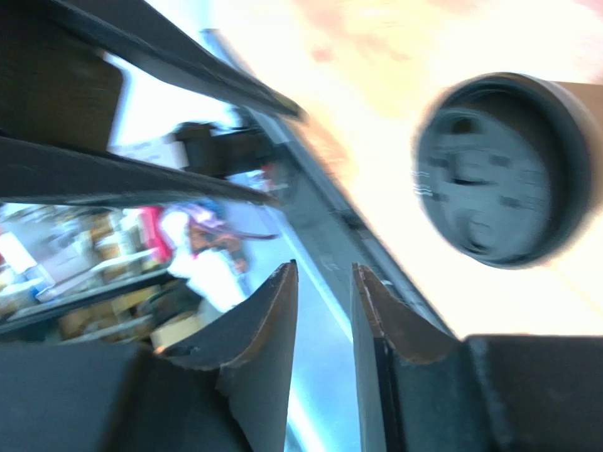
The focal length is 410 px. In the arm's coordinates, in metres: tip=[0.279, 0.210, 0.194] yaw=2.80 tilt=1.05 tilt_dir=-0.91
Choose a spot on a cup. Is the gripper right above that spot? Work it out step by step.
Cup: at (502, 170)
Spot straight below the gripper: (468, 221)
Gap right in the picture: about 0.015 m
Gap up in the picture: about 0.029 m
Picture right, in the arm's axes = (cos(yaw), sin(yaw)) = (cos(2.80), sin(2.80)) = (-0.942, 0.335)
Picture up, in the arm's axes = (-sin(yaw), cos(yaw)) = (-0.335, -0.942)
Move = gap right * picture right + gap up * picture up = 0.015 * (-0.942, 0.335) + 0.029 * (-0.335, -0.942) = (-0.024, -0.022) m
Goal = tip + move = (0.279, 0.210) + (-0.024, -0.022) = (0.255, 0.188) m
Distance to move = sqrt((-0.024)^2 + (-0.022)^2) = 0.033 m
Lined up (within 0.02 m)? 0.033 >= 0.02, so no
